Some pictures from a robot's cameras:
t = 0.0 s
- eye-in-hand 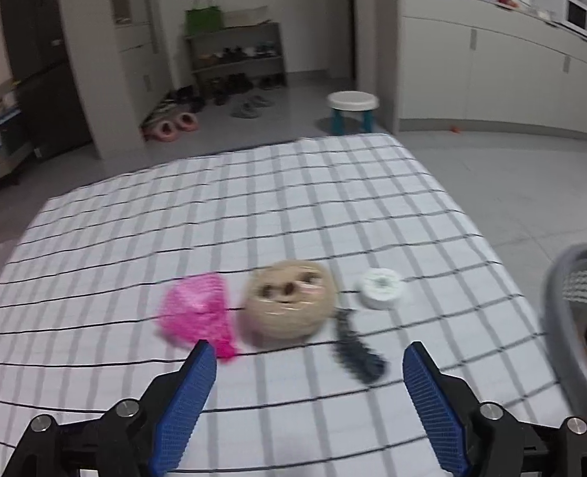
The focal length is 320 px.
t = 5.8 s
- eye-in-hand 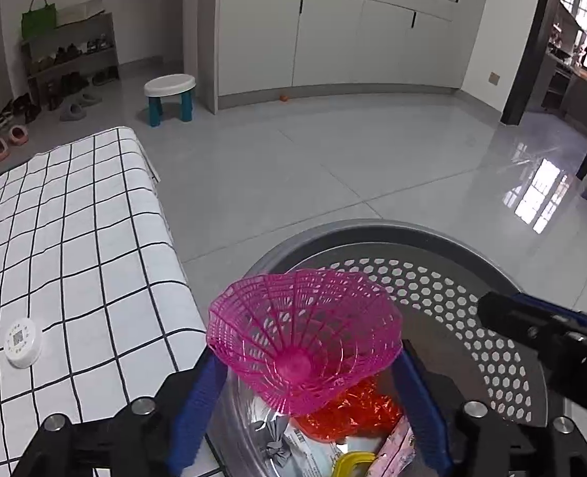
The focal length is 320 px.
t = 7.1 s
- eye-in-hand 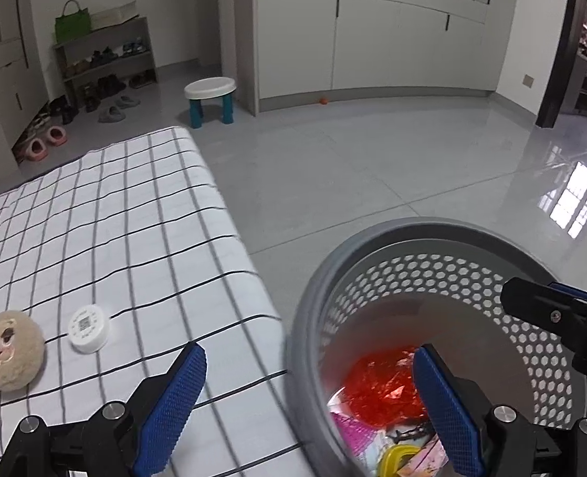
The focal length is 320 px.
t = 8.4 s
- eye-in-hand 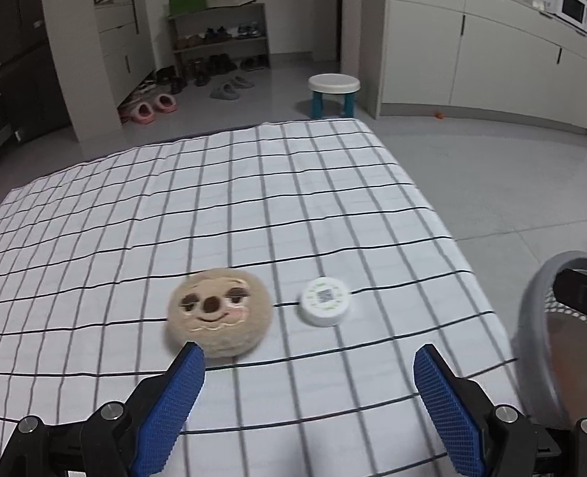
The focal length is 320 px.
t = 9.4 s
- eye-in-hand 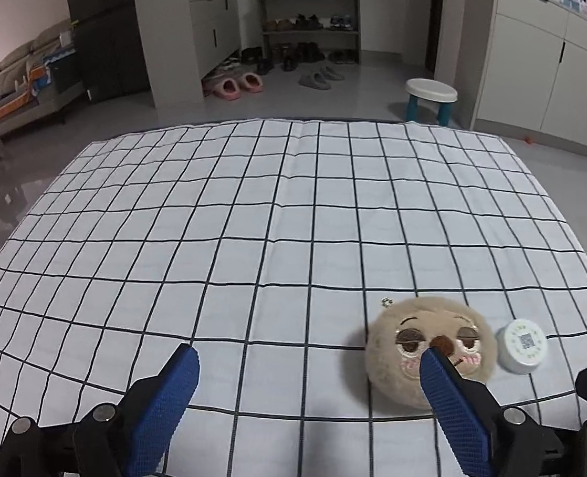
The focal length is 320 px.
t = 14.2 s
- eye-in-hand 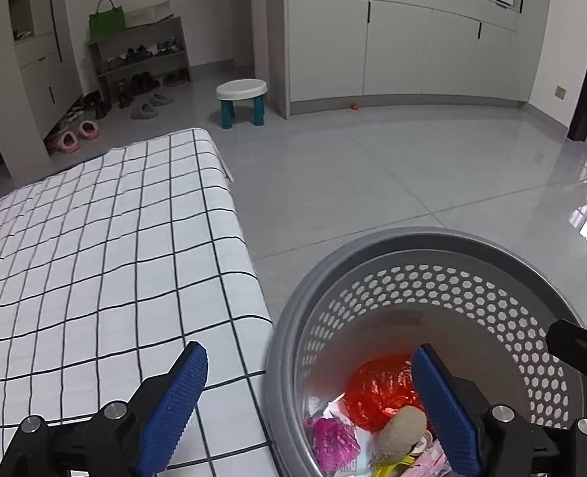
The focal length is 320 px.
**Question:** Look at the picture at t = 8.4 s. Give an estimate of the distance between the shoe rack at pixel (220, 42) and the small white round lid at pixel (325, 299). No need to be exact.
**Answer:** I'd say 2.6 meters.

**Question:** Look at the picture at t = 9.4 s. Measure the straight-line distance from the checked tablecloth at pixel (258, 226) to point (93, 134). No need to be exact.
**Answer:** It comes to 2.1 meters.

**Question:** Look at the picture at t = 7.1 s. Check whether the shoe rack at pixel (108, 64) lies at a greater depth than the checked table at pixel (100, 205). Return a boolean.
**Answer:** True

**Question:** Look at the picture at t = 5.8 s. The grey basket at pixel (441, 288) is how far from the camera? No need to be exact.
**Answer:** Its depth is about 0.3 meters.

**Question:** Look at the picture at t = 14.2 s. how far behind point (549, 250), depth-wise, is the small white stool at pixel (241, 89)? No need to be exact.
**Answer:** Just about 0.6 meters.

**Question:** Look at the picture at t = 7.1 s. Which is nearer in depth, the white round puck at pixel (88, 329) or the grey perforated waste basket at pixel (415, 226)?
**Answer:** The white round puck is the nearer one.

